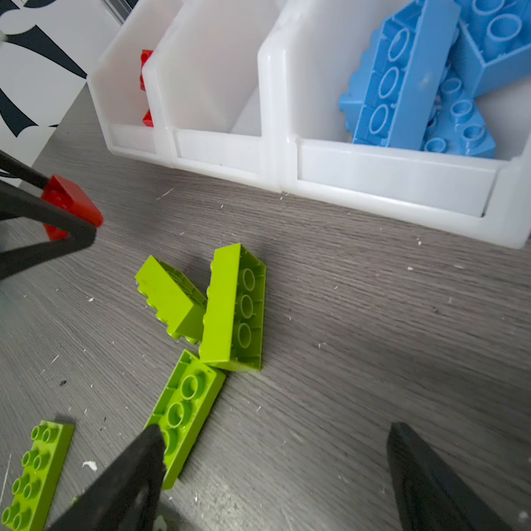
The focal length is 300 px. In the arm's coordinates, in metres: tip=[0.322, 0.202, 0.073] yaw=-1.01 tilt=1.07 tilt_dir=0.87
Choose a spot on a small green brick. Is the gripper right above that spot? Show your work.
Small green brick: at (230, 349)
Going straight down, the gripper lands at: (336, 441)
Gap right in the picture ≈ -0.040 m
Gap up in the picture ≈ 0.038 m
Picture right, in the arm's axes = (cos(yaw), sin(yaw)) = (cos(-1.01), sin(-1.01)) = (0.532, -0.847)
Picture up, in the arm's axes = (-sin(yaw), cos(yaw)) = (0.847, 0.532)
Move = gap right × picture right + gap up × picture up = -0.040 × (0.532, -0.847) + 0.038 × (0.847, 0.532) = (0.011, 0.054) m
Goal = tip + move = (0.322, 0.202) + (0.011, 0.054) = (0.333, 0.256) m
Distance to move = √(0.011² + 0.054²) = 0.055 m
Lined up (within 0.02 m)? 0.055 ≥ 0.02, so no
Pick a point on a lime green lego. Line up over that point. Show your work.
Lime green lego: at (26, 513)
Going straight down, the gripper lands at: (336, 441)
Gap right in the picture ≈ -0.220 m
Gap up in the picture ≈ -0.037 m
Picture right, in the arm's axes = (cos(yaw), sin(yaw)) = (cos(-1.01), sin(-1.01)) = (0.532, -0.847)
Picture up, in the arm's axes = (-sin(yaw), cos(yaw)) = (0.847, 0.532)
Move = gap right × picture right + gap up × picture up = -0.220 × (0.532, -0.847) + (-0.037) × (0.847, 0.532) = (-0.148, 0.167) m
Goal = tip + move = (0.322, 0.202) + (-0.148, 0.167) = (0.174, 0.369) m
Distance to move = √((-0.148)² + 0.167²) = 0.223 m
Lined up before the move (within 0.02 m)? 0.223 ≥ 0.02, so no
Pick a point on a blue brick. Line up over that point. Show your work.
Blue brick: at (510, 32)
Going straight down, the gripper lands at: (336, 441)
Gap right in the picture ≈ 0.115 m
Gap up in the picture ≈ 0.152 m
Picture right, in the arm's axes = (cos(yaw), sin(yaw)) = (cos(-1.01), sin(-1.01)) = (0.532, -0.847)
Picture up, in the arm's axes = (-sin(yaw), cos(yaw)) = (0.847, 0.532)
Move = gap right × picture right + gap up × picture up = 0.115 × (0.532, -0.847) + 0.152 × (0.847, 0.532) = (0.190, -0.017) m
Goal = tip + move = (0.322, 0.202) + (0.190, -0.017) = (0.512, 0.185) m
Distance to move = √(0.190² + (-0.017)²) = 0.191 m
Lined up before the move (within 0.02 m)? 0.191 ≥ 0.02, so no
